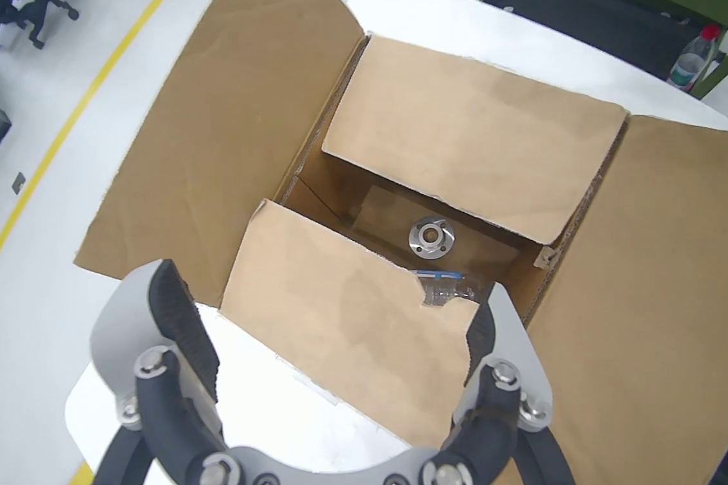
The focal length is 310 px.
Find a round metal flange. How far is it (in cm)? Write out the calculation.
Pixel: (430, 237)
Endpoints: (408, 238), (454, 238)
Size in the image = 454 − 408 = 46 px
Real size ≈ 5.6 cm
Distance from the camera = focal length × real size ÷ size in the image = 310 × 5.6 ÷ 46 = 37.7 cm
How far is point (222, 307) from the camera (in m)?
0.294
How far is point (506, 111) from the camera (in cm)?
24.3
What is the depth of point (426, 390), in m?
0.221
